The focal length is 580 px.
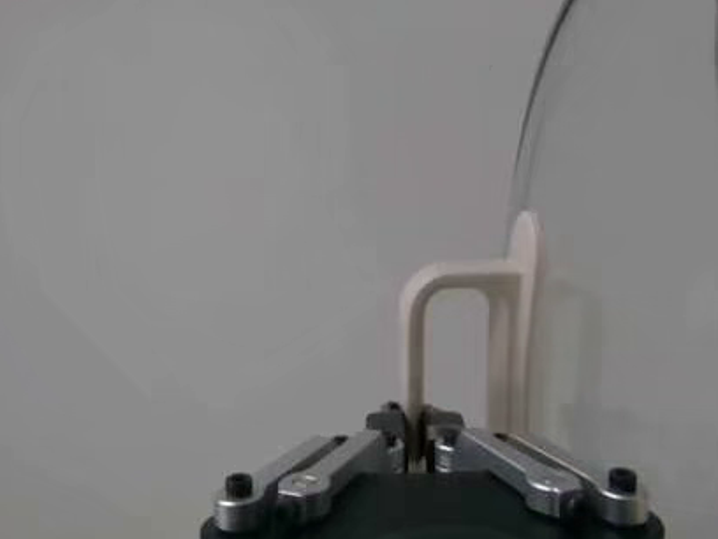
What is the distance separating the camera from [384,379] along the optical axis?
543 millimetres

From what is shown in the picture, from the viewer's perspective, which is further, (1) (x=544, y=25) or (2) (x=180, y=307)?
(2) (x=180, y=307)

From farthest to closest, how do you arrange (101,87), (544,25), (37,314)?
(37,314) > (101,87) > (544,25)

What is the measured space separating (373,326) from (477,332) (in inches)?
3.76

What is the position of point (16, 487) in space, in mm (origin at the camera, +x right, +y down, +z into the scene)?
(-362, 230, 617)

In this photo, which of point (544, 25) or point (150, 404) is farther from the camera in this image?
point (150, 404)

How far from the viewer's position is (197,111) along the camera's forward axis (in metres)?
0.536

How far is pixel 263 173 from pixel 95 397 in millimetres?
285

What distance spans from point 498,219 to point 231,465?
0.353m

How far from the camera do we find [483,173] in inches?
19.93

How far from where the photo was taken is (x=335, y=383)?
0.550 m

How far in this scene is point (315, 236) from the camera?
532 mm

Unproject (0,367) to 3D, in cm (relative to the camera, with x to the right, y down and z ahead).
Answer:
(-36.7, 10.0, 60.1)

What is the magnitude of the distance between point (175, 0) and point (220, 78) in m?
0.079

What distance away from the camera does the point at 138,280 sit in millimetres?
568

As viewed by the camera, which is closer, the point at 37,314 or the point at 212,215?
the point at 212,215

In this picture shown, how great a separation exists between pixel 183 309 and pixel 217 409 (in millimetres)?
104

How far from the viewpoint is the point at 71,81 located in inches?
21.60

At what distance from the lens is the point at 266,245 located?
54.0cm

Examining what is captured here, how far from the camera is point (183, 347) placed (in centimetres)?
56.7

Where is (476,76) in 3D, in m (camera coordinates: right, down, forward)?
(0.101, -0.165, 0.496)

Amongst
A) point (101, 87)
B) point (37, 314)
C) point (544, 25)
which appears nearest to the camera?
point (544, 25)

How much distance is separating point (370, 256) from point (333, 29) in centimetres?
20.0
